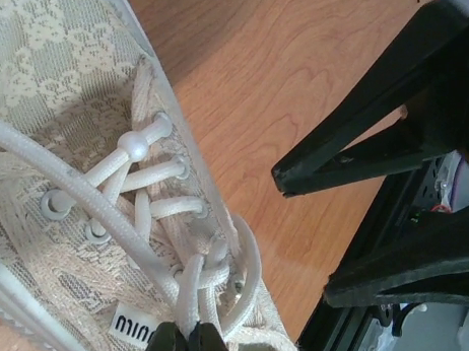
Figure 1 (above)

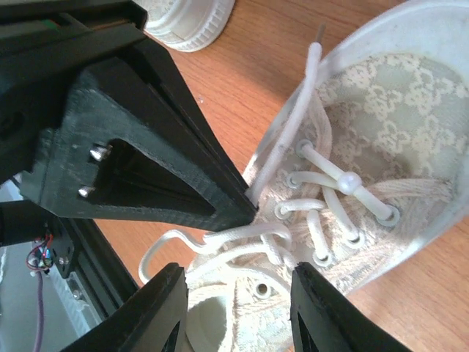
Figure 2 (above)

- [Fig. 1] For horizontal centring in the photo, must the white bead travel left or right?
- right
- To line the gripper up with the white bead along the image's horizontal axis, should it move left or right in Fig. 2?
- right
